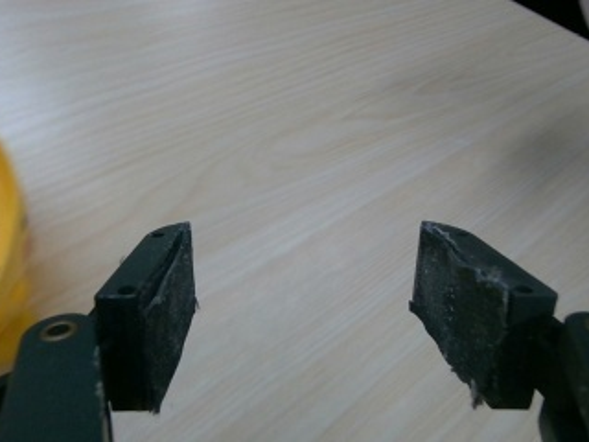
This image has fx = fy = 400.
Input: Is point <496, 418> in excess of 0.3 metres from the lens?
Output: no
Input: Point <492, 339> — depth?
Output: ~0.072 metres
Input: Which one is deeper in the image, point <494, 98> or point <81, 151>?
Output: point <494, 98>
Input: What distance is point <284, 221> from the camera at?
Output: ~0.236 metres
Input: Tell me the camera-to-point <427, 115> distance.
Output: ~0.334 metres
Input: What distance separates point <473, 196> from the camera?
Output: ~0.282 metres
